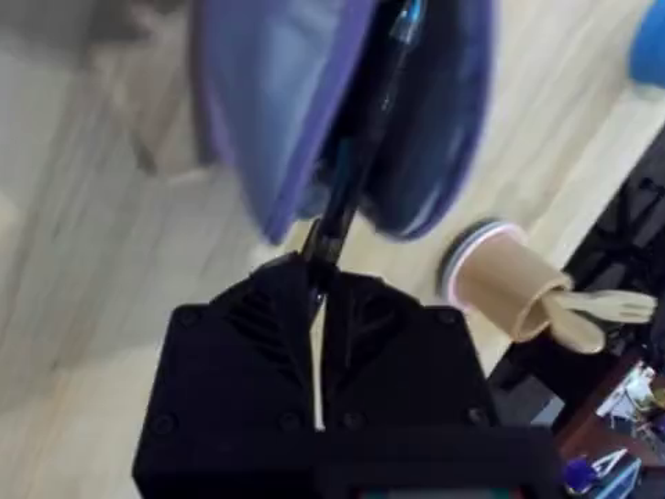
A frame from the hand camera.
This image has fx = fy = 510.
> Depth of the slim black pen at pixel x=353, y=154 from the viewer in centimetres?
~19.1 cm
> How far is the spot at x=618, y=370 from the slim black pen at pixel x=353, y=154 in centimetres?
~114.8 cm
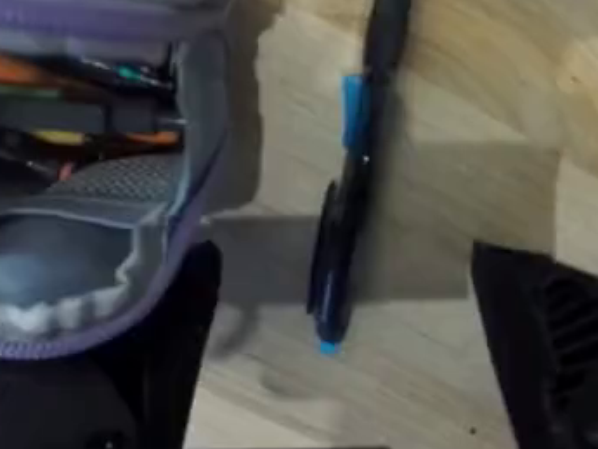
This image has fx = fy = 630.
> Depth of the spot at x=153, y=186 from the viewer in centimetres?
~17.9 cm
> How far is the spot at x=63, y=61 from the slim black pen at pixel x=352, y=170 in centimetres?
~8.6 cm
